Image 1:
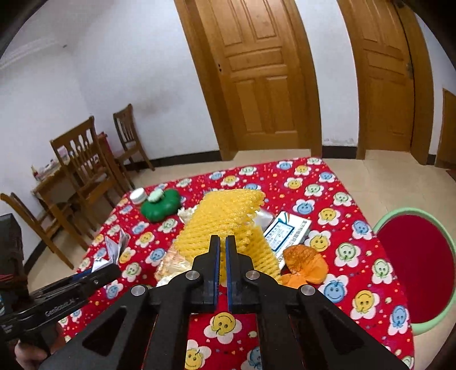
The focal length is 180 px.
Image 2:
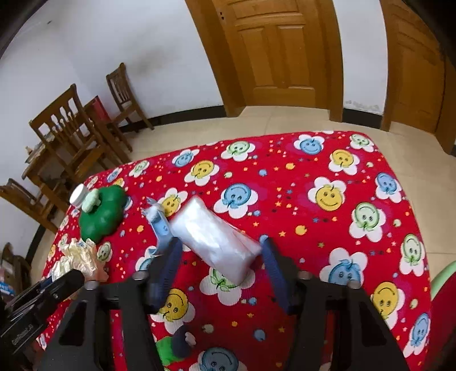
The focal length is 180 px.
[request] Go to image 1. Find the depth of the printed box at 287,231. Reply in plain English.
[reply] The printed box at 287,231 is at a depth of 21.6 centimetres.
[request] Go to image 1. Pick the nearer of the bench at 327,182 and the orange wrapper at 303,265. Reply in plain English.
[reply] For the bench at 327,182 versus the orange wrapper at 303,265, closer to the camera is the orange wrapper.
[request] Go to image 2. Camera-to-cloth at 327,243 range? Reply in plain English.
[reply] The camera sees the cloth at 327,243 at a depth of 11.3 centimetres.
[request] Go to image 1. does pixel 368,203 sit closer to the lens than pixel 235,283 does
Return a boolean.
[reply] False
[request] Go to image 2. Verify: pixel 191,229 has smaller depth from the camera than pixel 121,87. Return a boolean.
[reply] True
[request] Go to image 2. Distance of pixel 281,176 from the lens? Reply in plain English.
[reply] Pixel 281,176 sits 16.7 centimetres from the camera.
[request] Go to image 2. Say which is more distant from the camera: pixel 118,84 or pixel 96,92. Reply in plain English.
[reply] Seen from the camera, of pixel 118,84 and pixel 96,92 the further one is pixel 96,92.
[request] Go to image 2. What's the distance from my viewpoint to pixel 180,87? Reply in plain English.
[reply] Seen from the camera, pixel 180,87 lies at a depth of 137.1 centimetres.
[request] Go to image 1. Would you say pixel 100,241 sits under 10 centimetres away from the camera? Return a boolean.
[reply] False
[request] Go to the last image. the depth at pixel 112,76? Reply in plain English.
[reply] The distance from the camera to pixel 112,76 is 133.7 centimetres.
